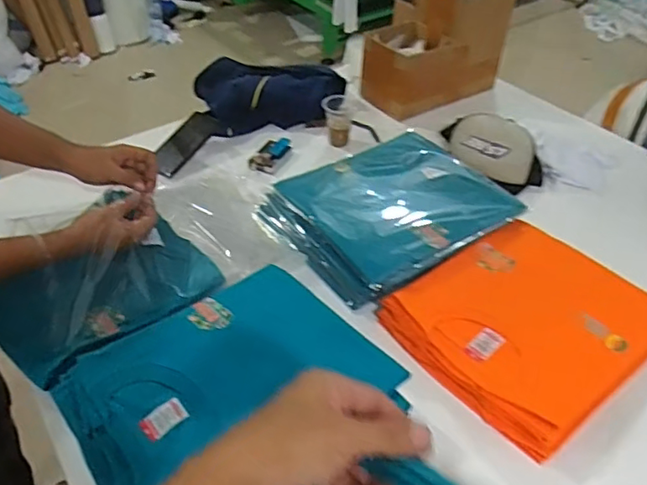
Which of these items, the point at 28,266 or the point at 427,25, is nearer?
the point at 28,266

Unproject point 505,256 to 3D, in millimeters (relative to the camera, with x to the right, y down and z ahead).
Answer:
(290, 22, 943)

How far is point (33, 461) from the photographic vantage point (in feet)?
4.370

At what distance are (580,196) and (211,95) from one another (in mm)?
773

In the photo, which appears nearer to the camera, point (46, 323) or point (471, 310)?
point (46, 323)

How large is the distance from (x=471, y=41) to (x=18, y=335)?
3.479ft

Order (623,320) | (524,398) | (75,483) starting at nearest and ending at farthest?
(75,483)
(524,398)
(623,320)

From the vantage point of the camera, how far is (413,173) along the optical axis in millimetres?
1034

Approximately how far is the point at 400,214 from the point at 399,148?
0.673 feet

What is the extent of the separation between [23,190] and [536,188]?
1035 mm

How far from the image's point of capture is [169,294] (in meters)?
0.872

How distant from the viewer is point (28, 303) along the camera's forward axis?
2.511ft

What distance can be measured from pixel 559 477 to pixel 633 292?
329mm

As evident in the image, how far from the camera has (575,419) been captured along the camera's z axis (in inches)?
29.38

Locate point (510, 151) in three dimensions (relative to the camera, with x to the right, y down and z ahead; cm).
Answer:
(35.1, -17.1, 110.9)

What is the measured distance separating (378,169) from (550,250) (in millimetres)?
317

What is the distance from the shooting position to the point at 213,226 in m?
1.017

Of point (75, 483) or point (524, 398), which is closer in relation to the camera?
point (75, 483)

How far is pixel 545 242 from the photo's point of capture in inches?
38.21

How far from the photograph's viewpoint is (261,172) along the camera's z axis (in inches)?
45.32

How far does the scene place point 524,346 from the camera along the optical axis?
817mm

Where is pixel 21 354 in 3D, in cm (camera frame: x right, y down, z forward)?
(-40.5, 15.0, 75.6)

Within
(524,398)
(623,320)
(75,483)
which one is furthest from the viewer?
(623,320)
